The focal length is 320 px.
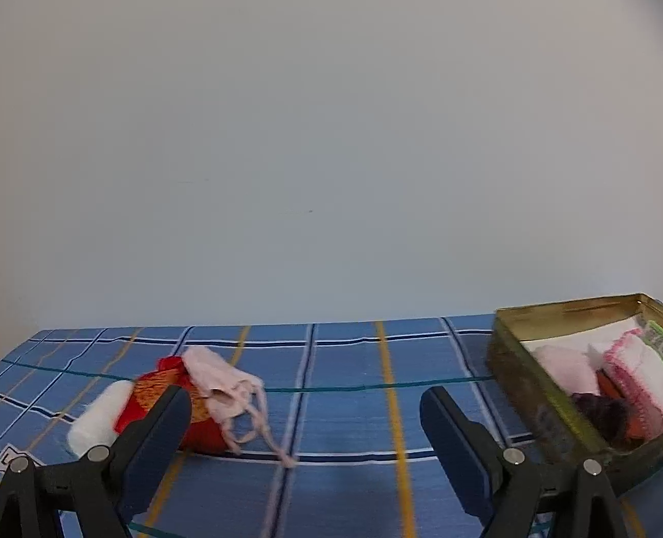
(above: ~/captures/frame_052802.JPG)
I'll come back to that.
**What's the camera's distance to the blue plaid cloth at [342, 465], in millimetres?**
Approximately 166 mm.

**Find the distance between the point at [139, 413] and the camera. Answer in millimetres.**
Approximately 170 mm.

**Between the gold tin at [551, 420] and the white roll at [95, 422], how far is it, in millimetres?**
Approximately 298 mm.

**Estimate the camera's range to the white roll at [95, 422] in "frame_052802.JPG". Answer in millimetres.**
Approximately 143 mm.

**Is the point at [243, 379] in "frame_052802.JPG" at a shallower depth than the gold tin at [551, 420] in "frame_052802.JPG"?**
No.

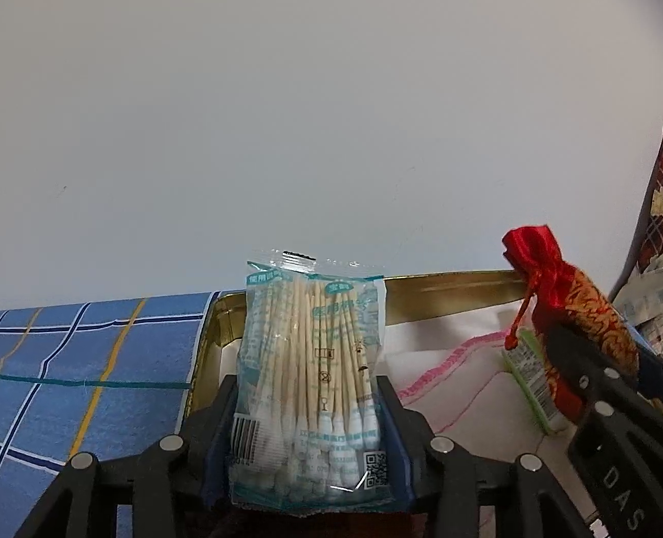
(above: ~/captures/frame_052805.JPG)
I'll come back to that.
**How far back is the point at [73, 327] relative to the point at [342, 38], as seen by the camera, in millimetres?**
Approximately 36 mm.

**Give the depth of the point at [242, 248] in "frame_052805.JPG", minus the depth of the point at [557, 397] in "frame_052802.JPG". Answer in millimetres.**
116 mm.

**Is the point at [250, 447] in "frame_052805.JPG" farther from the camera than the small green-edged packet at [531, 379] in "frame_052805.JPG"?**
No.

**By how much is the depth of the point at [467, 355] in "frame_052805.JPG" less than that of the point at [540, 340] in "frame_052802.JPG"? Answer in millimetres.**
94 mm.

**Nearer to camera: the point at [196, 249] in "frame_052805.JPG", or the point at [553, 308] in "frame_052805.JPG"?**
The point at [553, 308] in "frame_052805.JPG".

